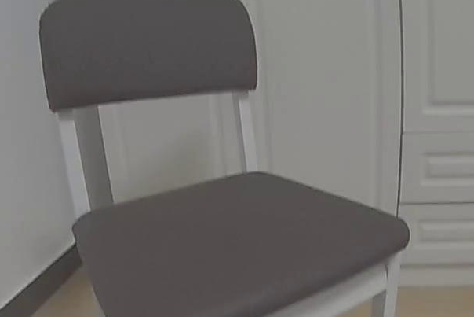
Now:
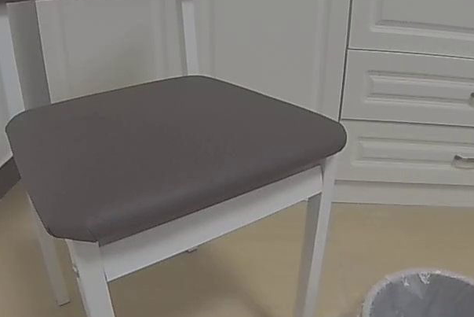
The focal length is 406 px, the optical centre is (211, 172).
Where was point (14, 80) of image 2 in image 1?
[79, 180]
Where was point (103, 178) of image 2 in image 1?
[172, 288]
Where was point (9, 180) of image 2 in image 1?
[70, 267]
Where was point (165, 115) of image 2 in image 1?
[228, 217]
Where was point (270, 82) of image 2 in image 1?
[327, 171]
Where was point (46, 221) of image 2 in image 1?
out of view
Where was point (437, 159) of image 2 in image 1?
out of view
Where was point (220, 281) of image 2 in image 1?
out of view
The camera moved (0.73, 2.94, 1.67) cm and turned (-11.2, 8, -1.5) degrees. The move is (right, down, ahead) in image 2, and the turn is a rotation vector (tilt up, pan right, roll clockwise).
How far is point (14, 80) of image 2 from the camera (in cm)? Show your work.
Same point in image 1: (79, 180)
Lens distortion: too large to triangulate
Depth by eye ~ 59.3 cm
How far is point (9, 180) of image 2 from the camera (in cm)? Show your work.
Same point in image 1: (70, 267)
Lens distortion: too large to triangulate
Depth by eye ~ 122.7 cm
